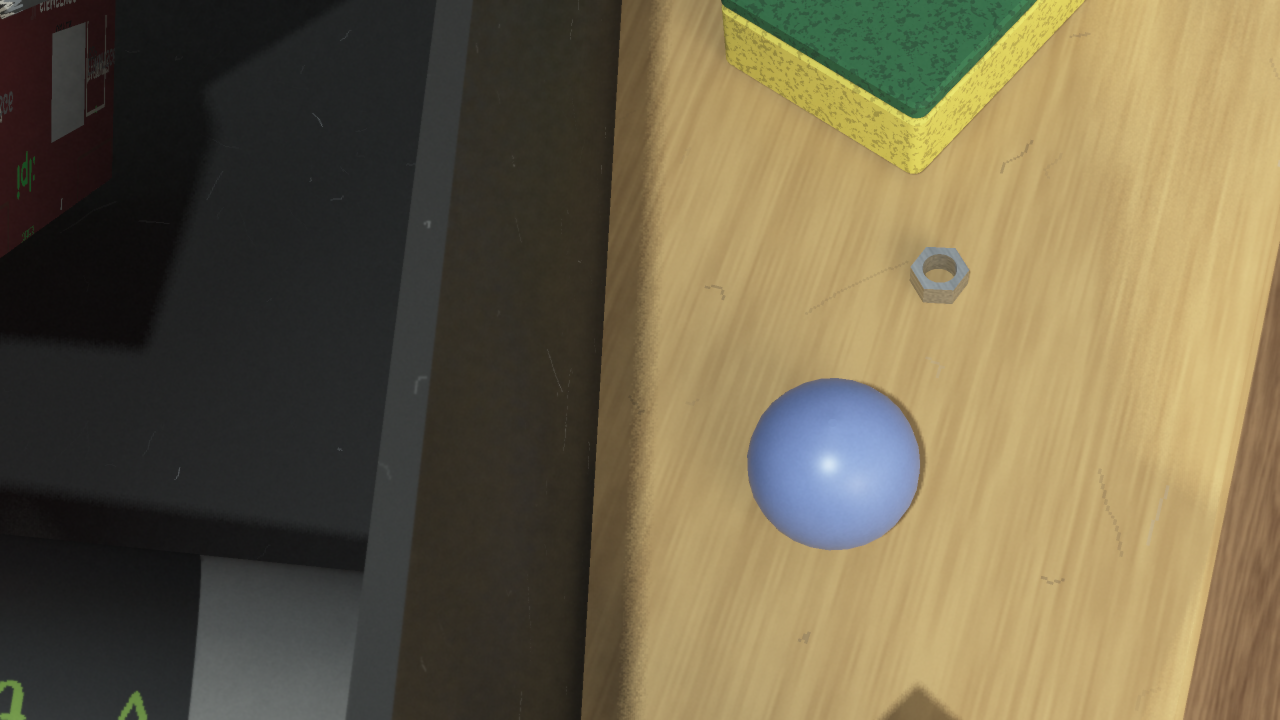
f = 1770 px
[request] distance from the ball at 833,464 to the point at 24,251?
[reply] 23.9 cm
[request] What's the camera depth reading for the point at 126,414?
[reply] 45.7 cm
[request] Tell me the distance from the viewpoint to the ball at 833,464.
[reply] 39.1 cm
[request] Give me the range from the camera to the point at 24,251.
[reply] 48.7 cm
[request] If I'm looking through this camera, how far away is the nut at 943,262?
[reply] 45.6 cm
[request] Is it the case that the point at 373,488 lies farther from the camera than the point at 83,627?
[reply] Yes
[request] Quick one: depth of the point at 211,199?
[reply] 49.0 cm
